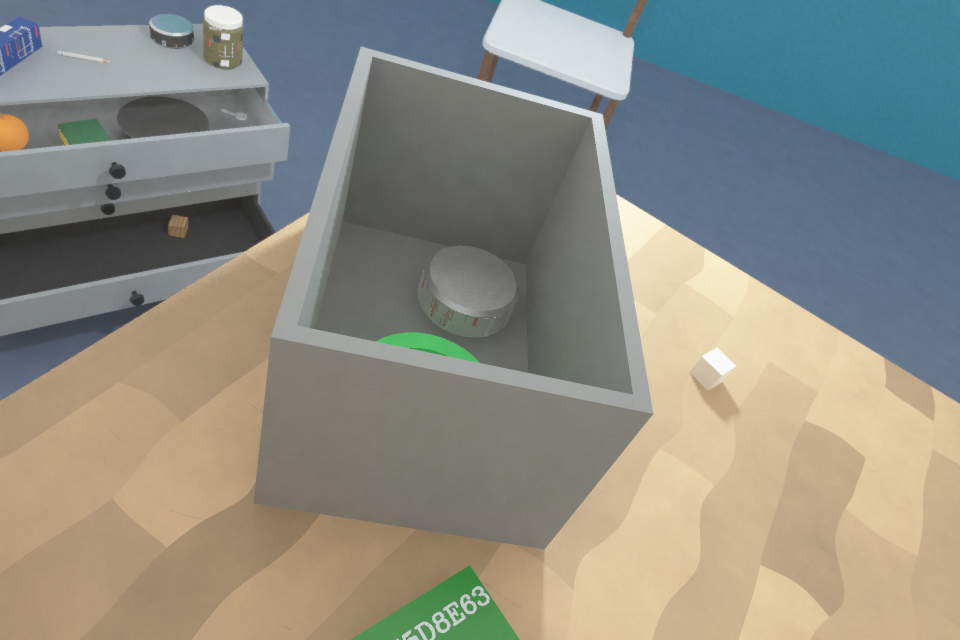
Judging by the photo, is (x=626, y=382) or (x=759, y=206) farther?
(x=759, y=206)

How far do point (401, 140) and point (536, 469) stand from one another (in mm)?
311

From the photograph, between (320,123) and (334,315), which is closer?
(334,315)

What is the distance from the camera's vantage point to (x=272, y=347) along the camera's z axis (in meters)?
0.34

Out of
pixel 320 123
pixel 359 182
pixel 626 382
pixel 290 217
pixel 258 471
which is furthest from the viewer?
pixel 320 123

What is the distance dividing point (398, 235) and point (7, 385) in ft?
3.80

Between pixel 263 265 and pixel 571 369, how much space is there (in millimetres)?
281

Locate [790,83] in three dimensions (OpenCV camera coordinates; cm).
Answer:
(143.2, -109.1, 326.2)

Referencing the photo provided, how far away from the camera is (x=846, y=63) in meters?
3.15

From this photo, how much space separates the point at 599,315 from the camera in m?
0.46

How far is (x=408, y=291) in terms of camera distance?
24.43 inches

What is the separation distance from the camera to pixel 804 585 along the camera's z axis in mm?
536

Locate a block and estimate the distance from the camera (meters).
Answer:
(712,369), 0.636 meters

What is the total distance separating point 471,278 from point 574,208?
0.346ft

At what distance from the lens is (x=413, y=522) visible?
0.47 m

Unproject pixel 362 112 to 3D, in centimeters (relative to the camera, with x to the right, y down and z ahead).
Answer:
(-9.5, -16.8, 57.4)

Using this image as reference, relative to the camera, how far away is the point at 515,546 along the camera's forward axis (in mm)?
491

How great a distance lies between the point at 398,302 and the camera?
0.61m
